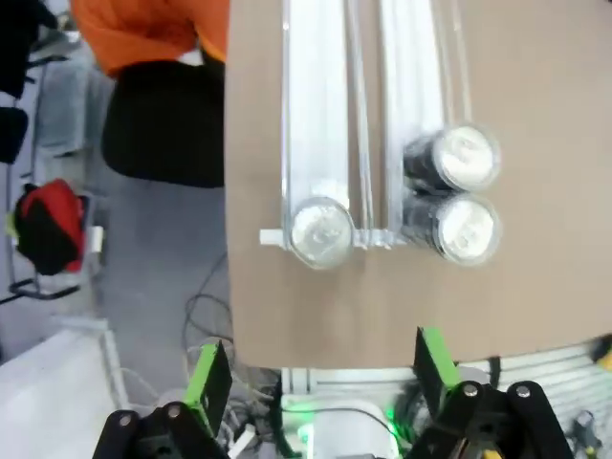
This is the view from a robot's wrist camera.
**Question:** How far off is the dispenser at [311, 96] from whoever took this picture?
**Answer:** approximately 37.5 cm

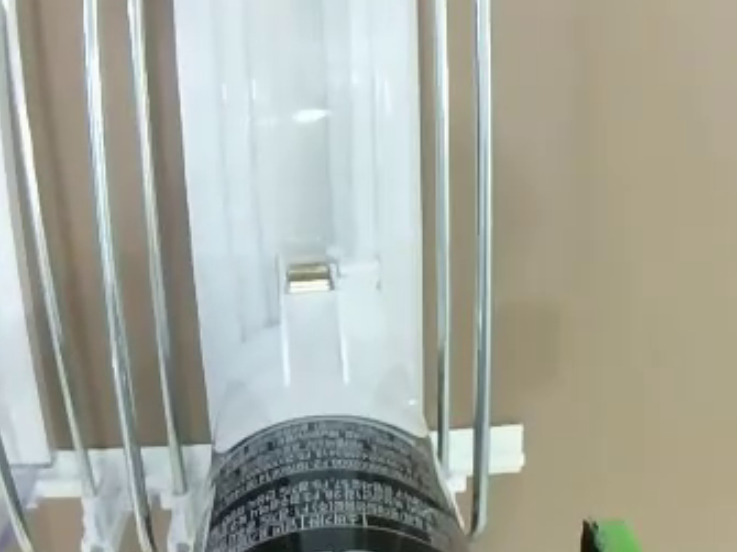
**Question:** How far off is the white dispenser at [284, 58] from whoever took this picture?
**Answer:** approximately 21.0 cm

